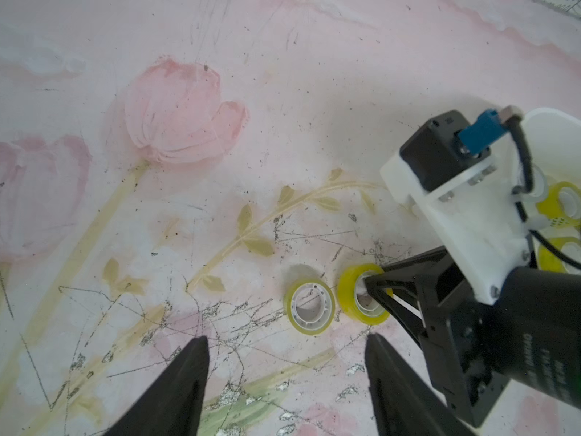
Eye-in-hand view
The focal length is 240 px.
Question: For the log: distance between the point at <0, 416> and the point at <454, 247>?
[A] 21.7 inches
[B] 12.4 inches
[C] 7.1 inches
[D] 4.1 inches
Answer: B

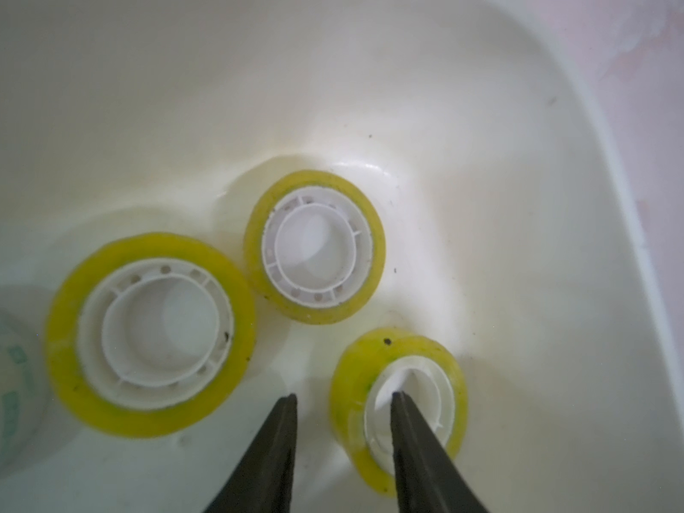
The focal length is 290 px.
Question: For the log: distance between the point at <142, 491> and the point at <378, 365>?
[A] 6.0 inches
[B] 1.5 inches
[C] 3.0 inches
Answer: C

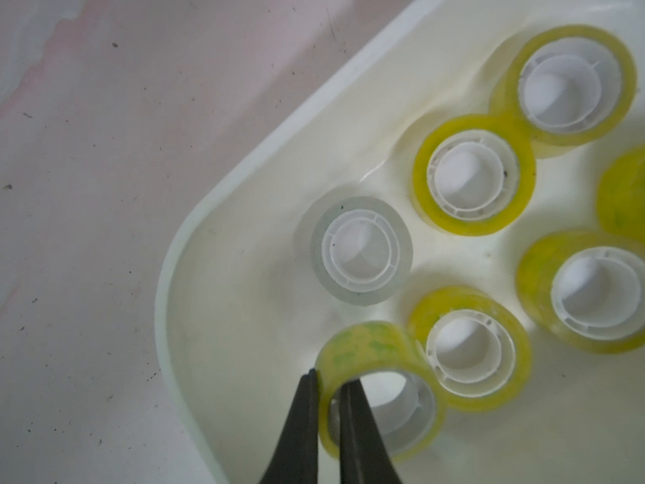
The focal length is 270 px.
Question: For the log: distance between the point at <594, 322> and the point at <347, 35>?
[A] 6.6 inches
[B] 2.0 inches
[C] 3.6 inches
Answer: A

